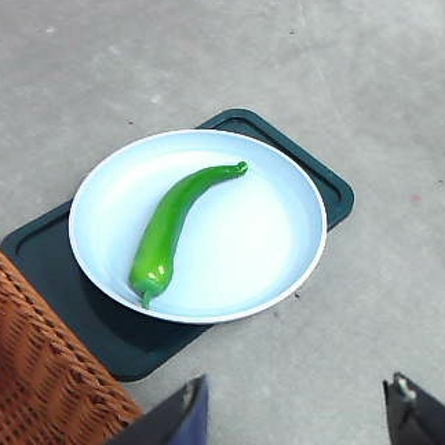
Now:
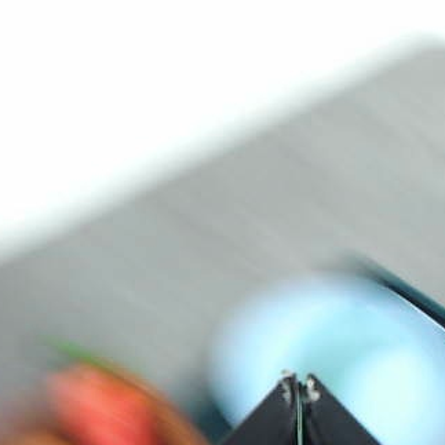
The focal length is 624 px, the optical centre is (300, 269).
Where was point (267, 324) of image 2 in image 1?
[128, 167]
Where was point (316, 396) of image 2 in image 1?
on the gripper
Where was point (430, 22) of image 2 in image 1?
out of view
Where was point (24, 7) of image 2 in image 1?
out of view
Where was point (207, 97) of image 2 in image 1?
out of view
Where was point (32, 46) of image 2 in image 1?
out of view
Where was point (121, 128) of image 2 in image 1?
out of view
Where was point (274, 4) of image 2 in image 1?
out of view
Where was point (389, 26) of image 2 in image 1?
out of view
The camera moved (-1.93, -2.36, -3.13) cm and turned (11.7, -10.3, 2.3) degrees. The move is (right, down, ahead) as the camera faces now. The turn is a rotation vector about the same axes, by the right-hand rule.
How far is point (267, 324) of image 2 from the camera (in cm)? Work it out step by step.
Match in image 1: (128, 167)
Lens distortion: small
With the camera's turn undone = (128, 167) rotated by (-11.7, 10.3, -2.3) degrees = (244, 301)
Parallax in x = 244 − 267 = -23 px
Pixels from centre = 244 − 300 = -56 px
Depth = (focal length × move right − pixels from centre × move ahead) / parallax = (624 × (-1.93) − (-56) × (-3.13)) / (-23) = (-1204.32 − 175.28) / (-23) = -1379.6 / (-23) = 60.0 cm
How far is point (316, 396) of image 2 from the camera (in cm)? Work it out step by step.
Match in image 1: it moves with the camera, so can't triangulate
Depth by eye ≈ 11.8 cm
